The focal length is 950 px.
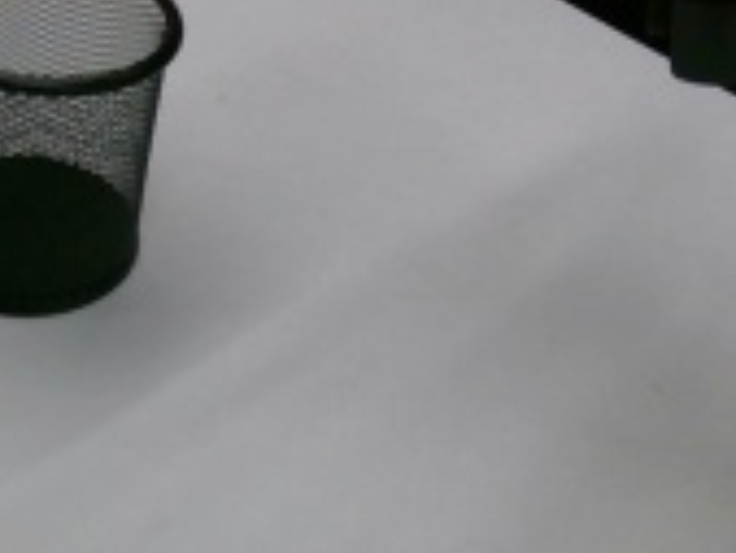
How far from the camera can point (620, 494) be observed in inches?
13.39

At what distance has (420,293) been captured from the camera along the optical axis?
387 mm

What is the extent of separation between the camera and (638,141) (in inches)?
20.68

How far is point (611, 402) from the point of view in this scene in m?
0.372

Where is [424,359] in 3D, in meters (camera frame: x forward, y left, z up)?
(0.361, -0.021, -0.030)

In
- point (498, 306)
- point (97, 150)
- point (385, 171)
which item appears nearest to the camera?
point (97, 150)

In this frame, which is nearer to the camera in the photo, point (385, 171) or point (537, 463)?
point (537, 463)

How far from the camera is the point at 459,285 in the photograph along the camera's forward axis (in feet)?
1.301

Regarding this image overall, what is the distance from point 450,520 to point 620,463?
7.5 centimetres

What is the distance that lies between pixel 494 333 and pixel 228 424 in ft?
0.394

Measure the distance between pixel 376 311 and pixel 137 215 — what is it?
0.327 feet

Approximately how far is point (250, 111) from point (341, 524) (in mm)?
220

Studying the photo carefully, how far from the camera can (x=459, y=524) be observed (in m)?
0.312

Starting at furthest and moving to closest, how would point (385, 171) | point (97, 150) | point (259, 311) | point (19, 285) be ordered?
point (385, 171)
point (259, 311)
point (19, 285)
point (97, 150)

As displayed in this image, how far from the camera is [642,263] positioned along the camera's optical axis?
443mm

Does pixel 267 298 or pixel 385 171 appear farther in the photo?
pixel 385 171

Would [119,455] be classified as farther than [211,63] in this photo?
No

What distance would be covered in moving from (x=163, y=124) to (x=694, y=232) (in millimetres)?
262

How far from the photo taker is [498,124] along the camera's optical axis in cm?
49.9

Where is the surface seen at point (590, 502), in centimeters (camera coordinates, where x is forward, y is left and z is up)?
(33.3, -7.5, -7.6)

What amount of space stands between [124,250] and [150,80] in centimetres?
7.6

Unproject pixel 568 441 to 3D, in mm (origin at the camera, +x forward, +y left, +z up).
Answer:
(351, -72, -59)

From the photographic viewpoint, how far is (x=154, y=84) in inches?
11.34
